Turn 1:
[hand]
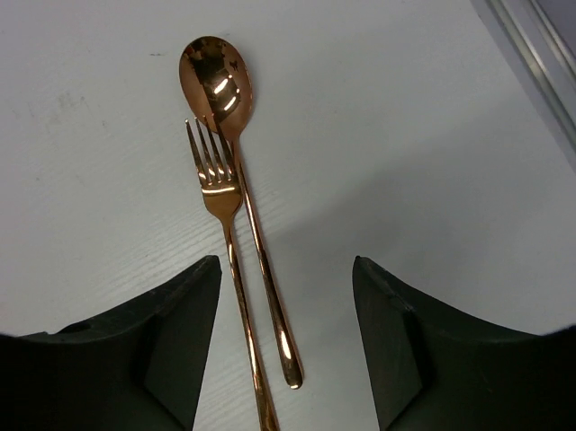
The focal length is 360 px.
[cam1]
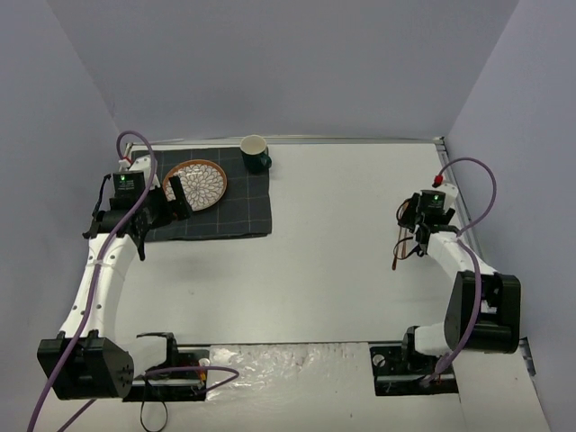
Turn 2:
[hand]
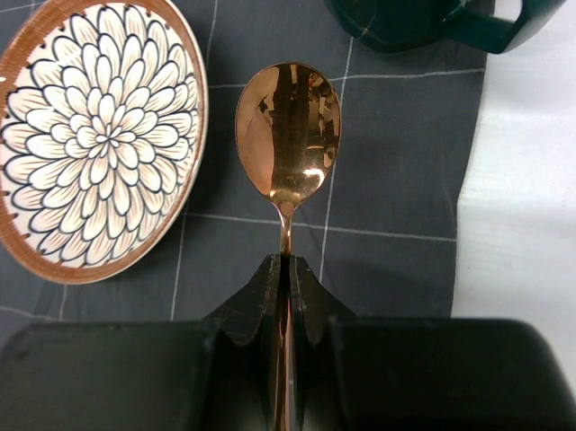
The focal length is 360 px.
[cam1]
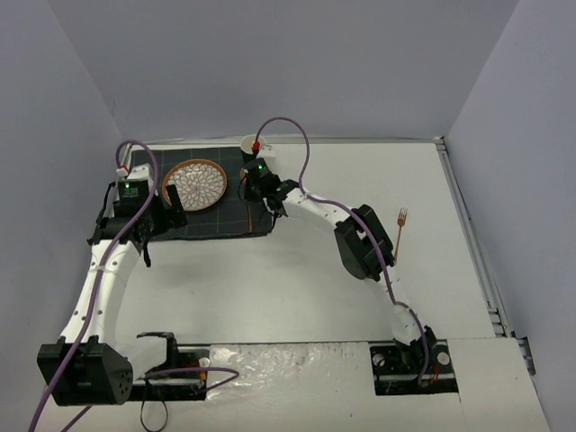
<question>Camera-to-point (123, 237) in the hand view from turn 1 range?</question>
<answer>218 millimetres.</answer>
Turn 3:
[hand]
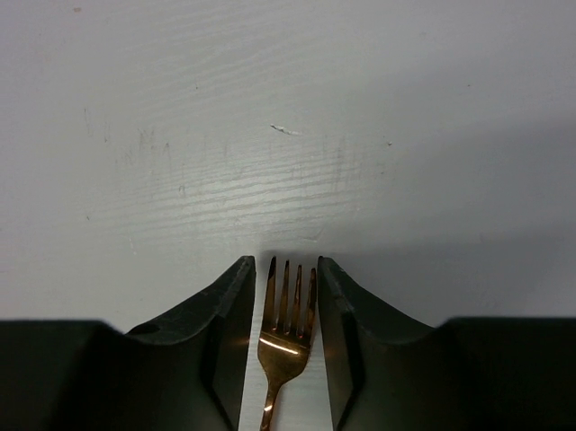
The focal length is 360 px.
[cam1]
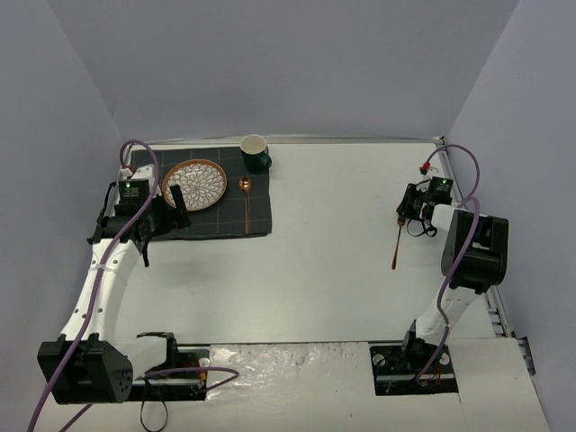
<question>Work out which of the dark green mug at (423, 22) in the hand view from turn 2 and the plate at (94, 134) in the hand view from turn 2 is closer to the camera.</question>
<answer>The nearer one is the dark green mug.</answer>
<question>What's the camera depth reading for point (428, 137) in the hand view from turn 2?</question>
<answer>Approximately 185 millimetres.</answer>
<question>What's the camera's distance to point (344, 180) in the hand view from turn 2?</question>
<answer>199 millimetres or so.</answer>
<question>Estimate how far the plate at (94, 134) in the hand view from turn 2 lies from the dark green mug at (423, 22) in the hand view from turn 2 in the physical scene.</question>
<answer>Straight line: 233 millimetres.</answer>
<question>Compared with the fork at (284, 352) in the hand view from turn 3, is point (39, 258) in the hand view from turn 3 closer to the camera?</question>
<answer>no</answer>
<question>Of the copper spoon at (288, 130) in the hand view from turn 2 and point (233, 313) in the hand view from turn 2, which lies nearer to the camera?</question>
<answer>Point (233, 313) in the hand view from turn 2 sits closer.</answer>
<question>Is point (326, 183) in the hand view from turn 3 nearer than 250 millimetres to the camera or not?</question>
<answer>yes</answer>
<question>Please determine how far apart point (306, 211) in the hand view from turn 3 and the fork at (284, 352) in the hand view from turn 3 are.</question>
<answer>Approximately 62 millimetres.</answer>
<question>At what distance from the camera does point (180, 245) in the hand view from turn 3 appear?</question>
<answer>The camera is 166 millimetres from point (180, 245) in the hand view from turn 3.</answer>
